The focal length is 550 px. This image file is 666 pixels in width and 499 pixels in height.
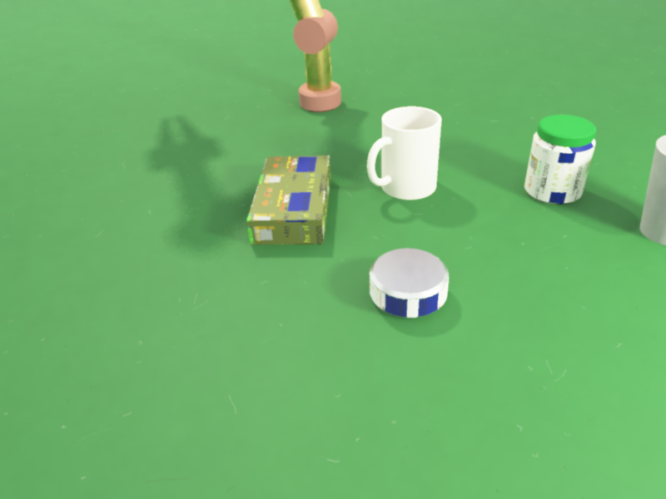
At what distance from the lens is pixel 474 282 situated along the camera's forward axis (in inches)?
24.79

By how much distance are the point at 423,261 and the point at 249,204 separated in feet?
0.959

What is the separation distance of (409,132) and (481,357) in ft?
1.031

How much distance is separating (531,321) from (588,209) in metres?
0.245

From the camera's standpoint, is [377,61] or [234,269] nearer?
[234,269]

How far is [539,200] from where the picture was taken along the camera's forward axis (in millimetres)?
755

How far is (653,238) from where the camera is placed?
673mm

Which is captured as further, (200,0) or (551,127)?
(200,0)

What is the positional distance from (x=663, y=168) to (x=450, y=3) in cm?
117.7

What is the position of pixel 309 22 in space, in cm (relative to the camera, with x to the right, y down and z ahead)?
(-4.0, -38.7, 94.0)

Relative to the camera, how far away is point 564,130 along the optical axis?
2.298 ft

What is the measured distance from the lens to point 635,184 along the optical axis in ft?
2.561

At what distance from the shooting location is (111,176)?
0.870 metres

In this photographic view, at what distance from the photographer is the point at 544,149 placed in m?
0.711

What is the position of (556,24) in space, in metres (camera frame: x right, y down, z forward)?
(0.568, -0.572, 1.404)

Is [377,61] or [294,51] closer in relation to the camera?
[377,61]

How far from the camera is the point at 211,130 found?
0.992 m
